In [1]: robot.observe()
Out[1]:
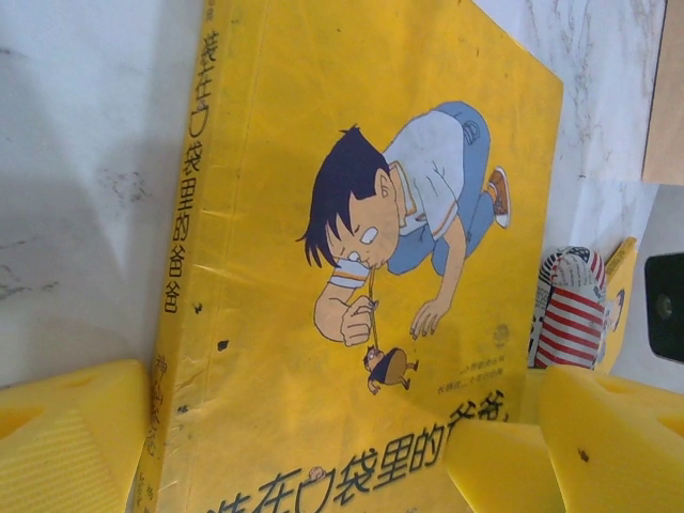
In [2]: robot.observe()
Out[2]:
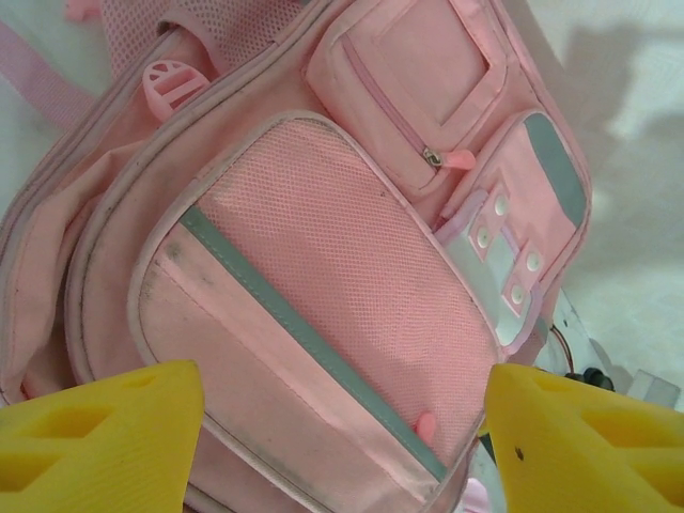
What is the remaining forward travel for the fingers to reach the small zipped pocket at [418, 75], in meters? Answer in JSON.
{"estimate_m": 0.222}
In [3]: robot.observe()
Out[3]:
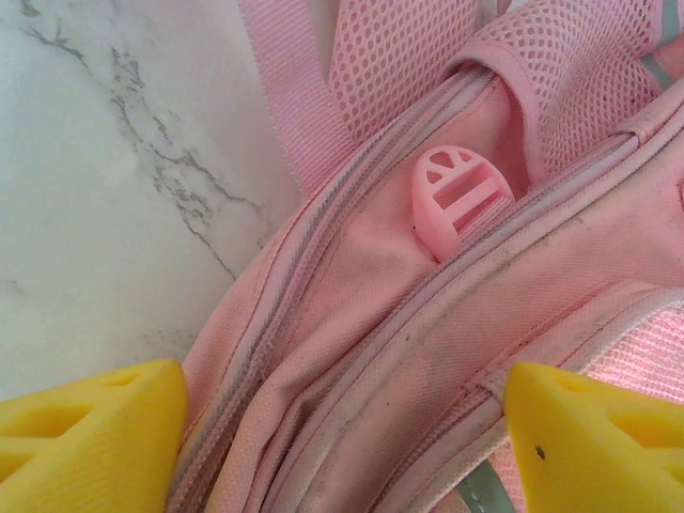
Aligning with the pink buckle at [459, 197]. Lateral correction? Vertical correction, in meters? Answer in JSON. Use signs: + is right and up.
{"right_m": 0.030, "up_m": 0.030}
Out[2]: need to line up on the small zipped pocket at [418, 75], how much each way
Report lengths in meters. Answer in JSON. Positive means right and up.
{"right_m": 0.045, "up_m": 0.041}
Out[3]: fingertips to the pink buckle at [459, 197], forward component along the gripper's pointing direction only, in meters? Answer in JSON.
{"estimate_m": 0.038}
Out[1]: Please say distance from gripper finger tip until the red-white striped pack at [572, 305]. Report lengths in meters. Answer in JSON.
{"estimate_m": 0.203}
